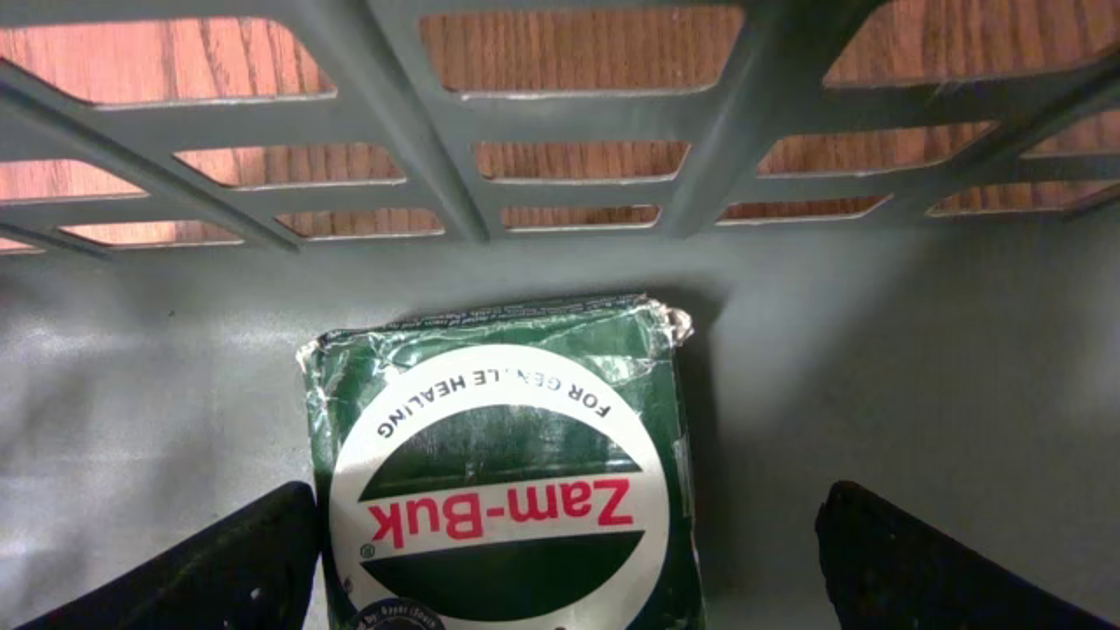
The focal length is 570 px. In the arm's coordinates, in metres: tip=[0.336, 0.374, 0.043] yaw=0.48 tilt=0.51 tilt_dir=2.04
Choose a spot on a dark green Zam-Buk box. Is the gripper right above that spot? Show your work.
Dark green Zam-Buk box: at (499, 445)
Going straight down, the gripper lands at: (558, 517)
Gap right in the image: about -0.010 m
Gap up in the image: about 0.013 m
Image right, in the arm's axes = (cos(yaw), sin(yaw)) = (cos(0.48), sin(0.48)) = (0.887, 0.462)
Image up, in the arm's axes = (-sin(yaw), cos(yaw)) = (-0.462, 0.887)
Move = gap right * image right + gap up * image up = -0.010 * (0.887, 0.462) + 0.013 * (-0.462, 0.887) = (-0.015, 0.007) m
Target = tip + move = (0.336, 0.374) + (-0.015, 0.007) = (0.321, 0.381) m
Distance to move = sqrt((-0.015)^2 + 0.007^2) = 0.017 m
Lined up (within 0.02 m)? 0.017 < 0.02, so yes
